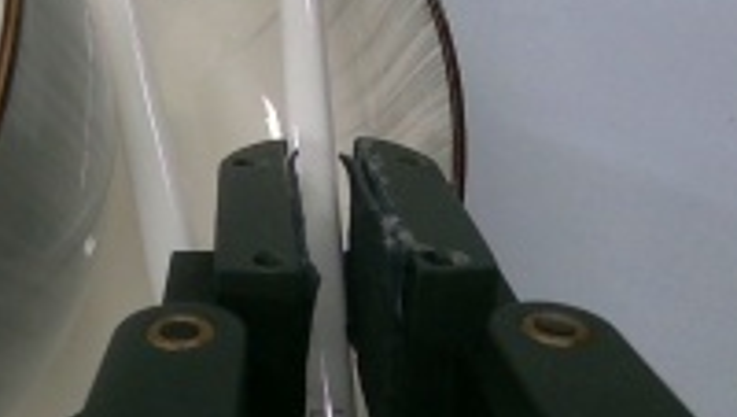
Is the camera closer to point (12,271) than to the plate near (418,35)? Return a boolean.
True

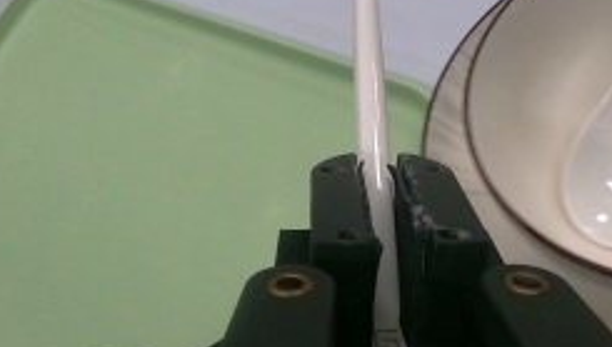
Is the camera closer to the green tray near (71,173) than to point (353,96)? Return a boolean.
False

